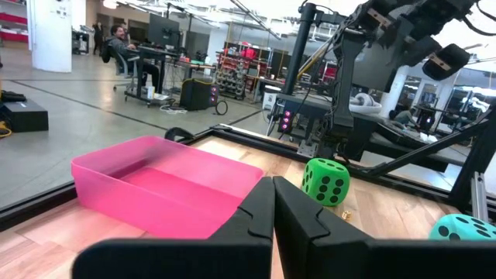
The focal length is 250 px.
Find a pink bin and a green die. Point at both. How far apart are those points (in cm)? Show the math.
Pink bin: pixel (173, 189), depth ≈ 46.1 cm
Green die: pixel (326, 175), depth ≈ 49.7 cm
Offset across the image ≈ 29.4 cm
Depth offset = 49.7 - 46.1 = 3.6 cm
Straight-line distance = sqrt(offset across the image^2 + depth offset^2) = sqrt(29.4^2 + 3.6^2) = 29.6 cm
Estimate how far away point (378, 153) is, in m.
1.014
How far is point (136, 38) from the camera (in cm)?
497.5
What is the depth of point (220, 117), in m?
4.421
